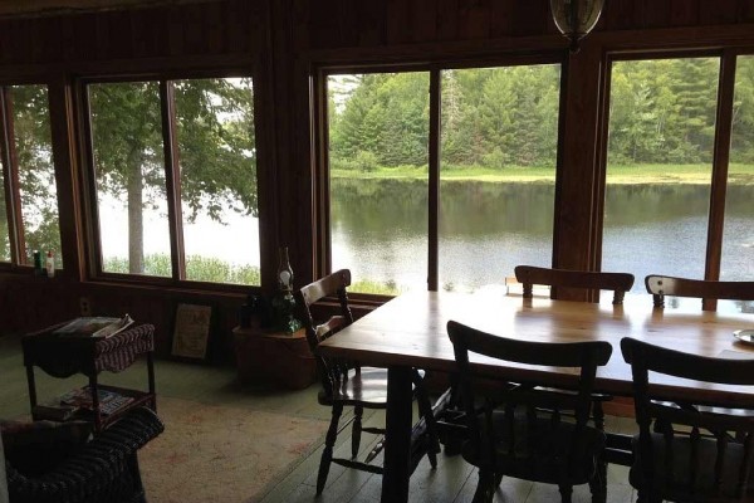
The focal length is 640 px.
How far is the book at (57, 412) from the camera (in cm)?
293.0
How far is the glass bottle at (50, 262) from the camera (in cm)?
487.9
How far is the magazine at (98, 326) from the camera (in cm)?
312.1
